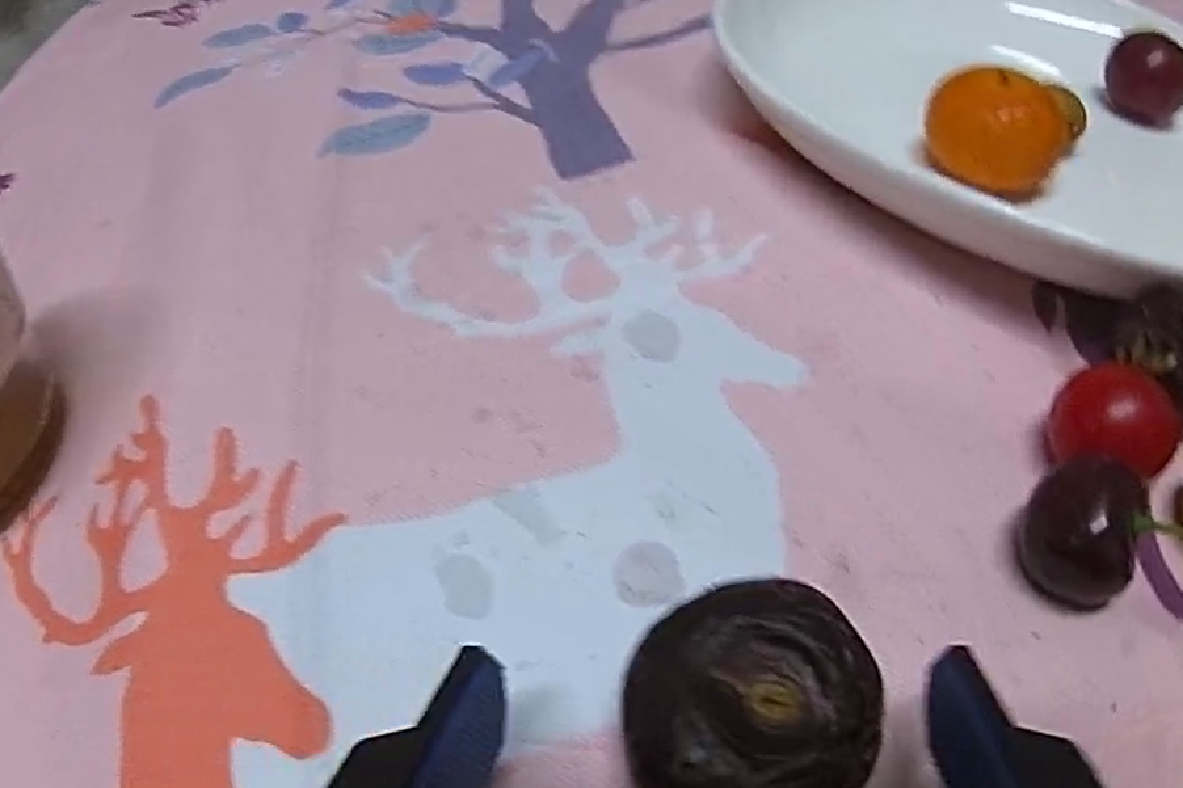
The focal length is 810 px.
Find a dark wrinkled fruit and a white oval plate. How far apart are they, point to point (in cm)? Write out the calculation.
Dark wrinkled fruit: pixel (748, 709), depth: about 11.9 cm
White oval plate: pixel (832, 30), depth: about 29.6 cm
Gap in the image plane: about 21.9 cm
Depth gap = 29.6 - 11.9 = 17.7 cm
Total distance = sqrt(gap in the image plane^2 + depth gap^2) = sqrt(21.9^2 + 17.7^2) = 28.2 cm
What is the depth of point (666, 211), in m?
0.227
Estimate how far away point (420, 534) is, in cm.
15.8
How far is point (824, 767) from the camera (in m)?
0.116
